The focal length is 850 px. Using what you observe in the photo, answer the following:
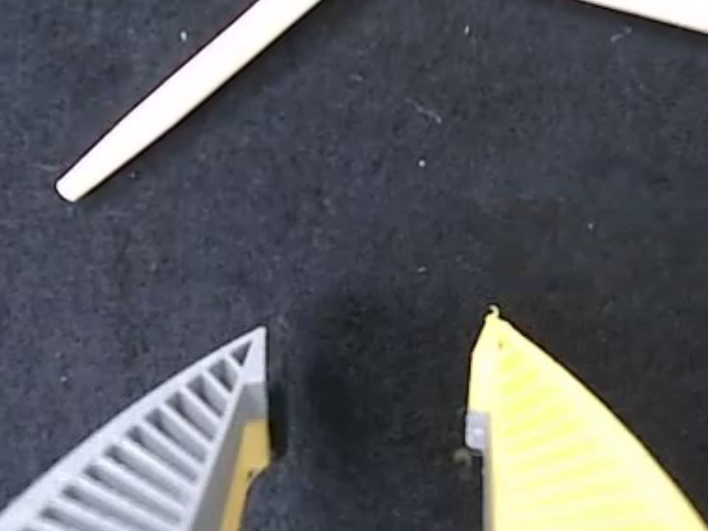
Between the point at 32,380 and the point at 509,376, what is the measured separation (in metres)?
0.075

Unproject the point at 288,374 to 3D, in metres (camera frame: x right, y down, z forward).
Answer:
(-0.010, 0.017, 0.131)

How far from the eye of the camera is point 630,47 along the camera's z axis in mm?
123

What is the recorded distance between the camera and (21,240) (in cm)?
13.3

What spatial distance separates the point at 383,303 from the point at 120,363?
4.3 centimetres

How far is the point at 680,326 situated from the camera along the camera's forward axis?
12.6cm

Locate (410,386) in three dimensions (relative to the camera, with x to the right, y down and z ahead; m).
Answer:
(0.008, 0.018, 0.130)

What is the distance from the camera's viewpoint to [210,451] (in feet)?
0.329

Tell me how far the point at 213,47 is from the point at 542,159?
0.052 metres

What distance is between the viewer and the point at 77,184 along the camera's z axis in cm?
13.0

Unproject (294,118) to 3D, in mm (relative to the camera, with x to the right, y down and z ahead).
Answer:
(-9, -22, 128)

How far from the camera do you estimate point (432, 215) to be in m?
0.127

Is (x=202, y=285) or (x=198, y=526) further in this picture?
(x=202, y=285)

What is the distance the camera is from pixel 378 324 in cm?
12.9

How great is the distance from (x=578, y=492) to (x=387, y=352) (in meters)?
0.042

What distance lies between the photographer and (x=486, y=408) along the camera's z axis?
0.362 feet

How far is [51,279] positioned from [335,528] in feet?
0.193

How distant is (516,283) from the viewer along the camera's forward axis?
0.127 meters

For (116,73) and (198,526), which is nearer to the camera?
(198,526)
